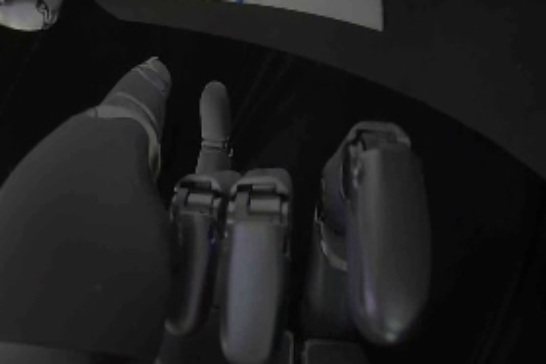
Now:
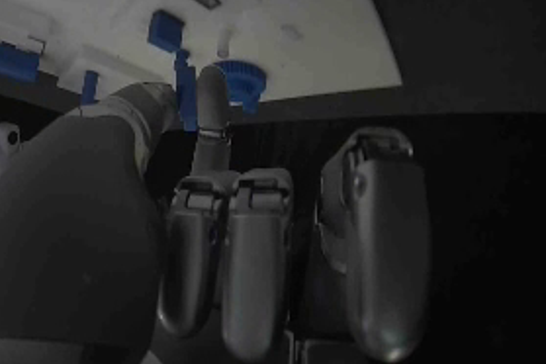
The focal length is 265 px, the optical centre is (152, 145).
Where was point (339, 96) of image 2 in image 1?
[323, 26]
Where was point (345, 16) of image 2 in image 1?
out of view
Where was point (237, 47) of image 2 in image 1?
out of view
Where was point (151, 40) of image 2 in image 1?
out of view
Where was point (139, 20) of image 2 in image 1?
out of view
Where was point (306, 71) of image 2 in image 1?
out of view
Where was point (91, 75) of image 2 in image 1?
out of view
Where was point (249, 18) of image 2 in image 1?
out of view
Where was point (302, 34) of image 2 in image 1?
out of view
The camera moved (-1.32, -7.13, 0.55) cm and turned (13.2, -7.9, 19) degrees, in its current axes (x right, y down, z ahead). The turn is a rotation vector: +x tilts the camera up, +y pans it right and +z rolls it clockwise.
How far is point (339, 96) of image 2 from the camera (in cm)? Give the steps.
Same point in image 1: (323, 26)
Lens distortion: too large to triangulate
Depth by eye ≈ 24.4 cm
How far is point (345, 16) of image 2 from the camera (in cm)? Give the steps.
Same point in image 1: out of view, so can't triangulate
Depth by eye ≈ 13.3 cm
